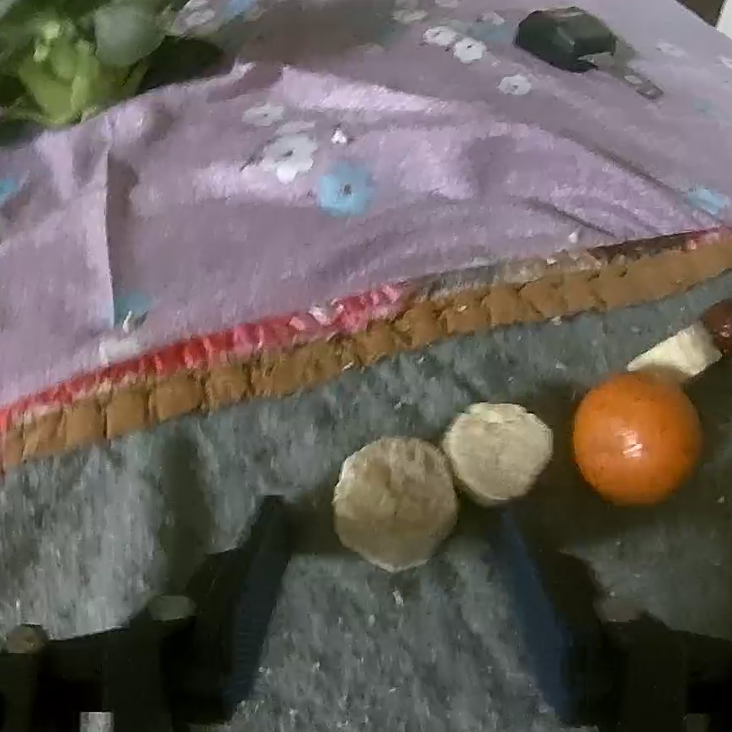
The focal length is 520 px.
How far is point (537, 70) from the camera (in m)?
0.243
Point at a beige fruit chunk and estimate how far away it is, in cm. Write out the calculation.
Position in the image: (396, 505)
Opposite edges: (395, 437), (395, 570)
Apparent span = 570 − 437 = 133 px
Actual span ≈ 3.1 cm
Depth = focal length × actual span / apparent span = 520 × 3.1 / 133 = 12.1 cm
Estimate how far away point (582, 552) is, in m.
0.124
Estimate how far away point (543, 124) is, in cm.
21.6
